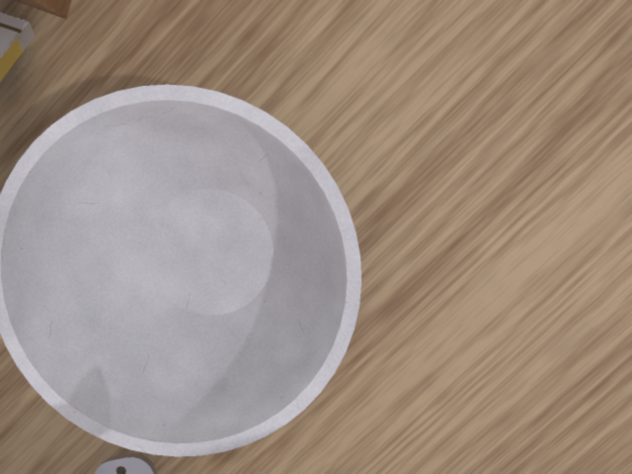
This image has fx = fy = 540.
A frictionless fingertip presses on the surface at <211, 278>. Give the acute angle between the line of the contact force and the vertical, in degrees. 0
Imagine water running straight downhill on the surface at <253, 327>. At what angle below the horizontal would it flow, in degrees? 39
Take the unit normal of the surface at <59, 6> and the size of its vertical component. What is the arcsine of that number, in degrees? 0
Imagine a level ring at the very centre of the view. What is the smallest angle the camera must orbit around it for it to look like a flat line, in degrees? 83
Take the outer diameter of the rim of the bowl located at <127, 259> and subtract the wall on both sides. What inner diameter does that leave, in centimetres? 9.8
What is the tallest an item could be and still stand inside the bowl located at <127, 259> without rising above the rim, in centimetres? 4.7
